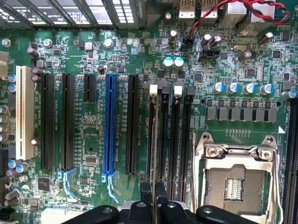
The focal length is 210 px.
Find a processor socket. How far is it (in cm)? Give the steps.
Position in the image: (233, 182)
Edge pixels: (193, 178), (278, 182)
Apparent size = sqrt((278 - 193)^2 + (182 - 178)^2) = 85 px
Actual size ≈ 7.4 cm
Distance from the camera = focal length * actual size / apparent size = 210 * 7.4 / 85 = 18.3 cm
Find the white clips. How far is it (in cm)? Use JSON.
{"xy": [152, 89], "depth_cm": 17.6}
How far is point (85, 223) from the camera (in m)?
0.09
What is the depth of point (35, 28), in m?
0.20
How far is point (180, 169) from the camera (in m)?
0.19
